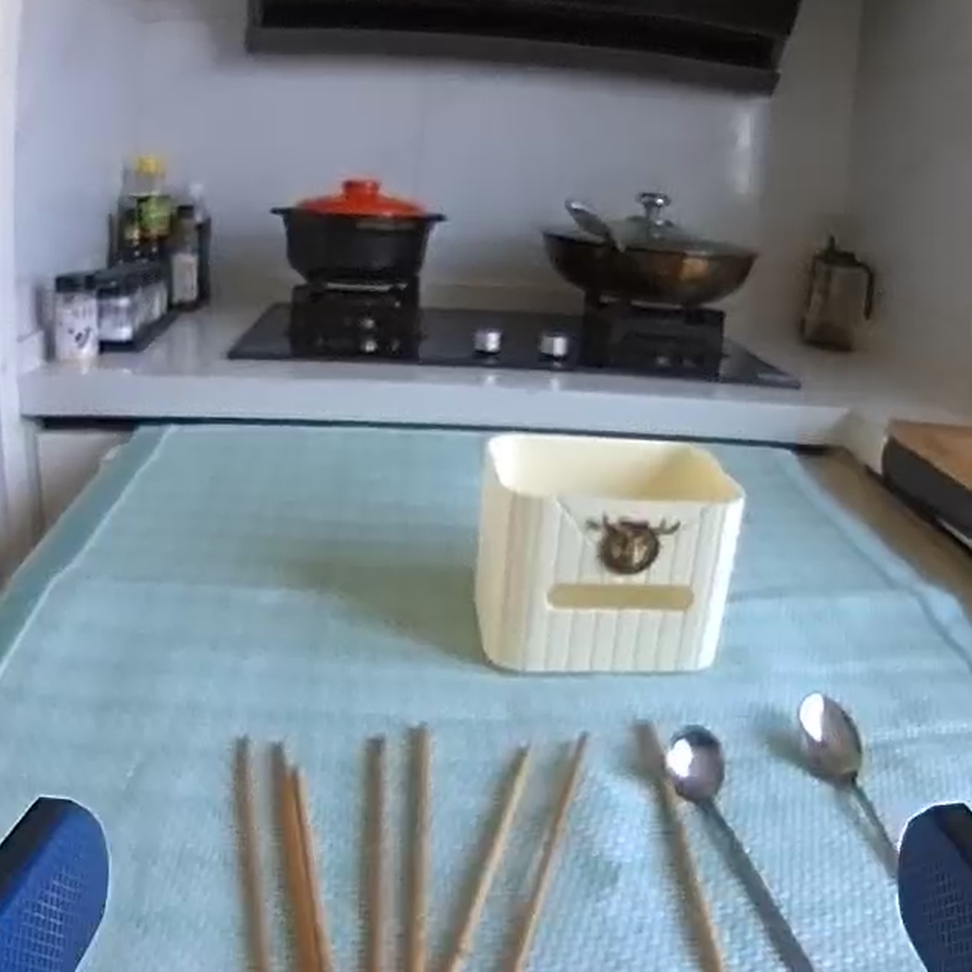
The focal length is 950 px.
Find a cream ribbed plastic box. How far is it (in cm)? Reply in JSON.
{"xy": [601, 538], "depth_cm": 58.6}
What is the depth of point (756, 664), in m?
0.65
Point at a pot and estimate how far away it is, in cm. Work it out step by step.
Position in the image: (653, 261)
Edges: (544, 238), (755, 258)
Apparent span = sqrt((755 - 544)^2 + (258 - 238)^2) = 212 px
Actual span ≈ 30.1 cm
Depth = focal length * actual span / apparent span = 950 * 30.1 / 212 = 134.9 cm
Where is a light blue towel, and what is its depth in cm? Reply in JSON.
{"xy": [253, 580], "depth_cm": 71.7}
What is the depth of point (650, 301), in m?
1.30
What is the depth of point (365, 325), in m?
1.28
